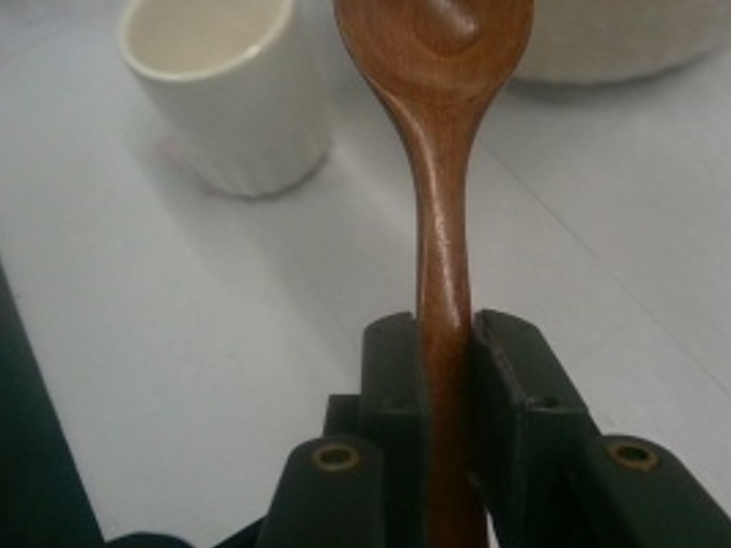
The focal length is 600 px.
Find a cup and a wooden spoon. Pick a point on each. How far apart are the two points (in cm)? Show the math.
Cup: at (187, 34), depth ≈ 22.6 cm
Wooden spoon: at (436, 47), depth ≈ 11.3 cm
Offset in the image plane ≈ 10.5 cm
Depth offset = 22.6 − 11.3 = 11.3 cm
Distance = √(offset in the image plane² + depth offset²) = √(10.5² + 11.3²) = 15.4 cm
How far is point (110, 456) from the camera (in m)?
0.217
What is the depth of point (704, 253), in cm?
21.7
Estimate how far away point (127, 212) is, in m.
0.262
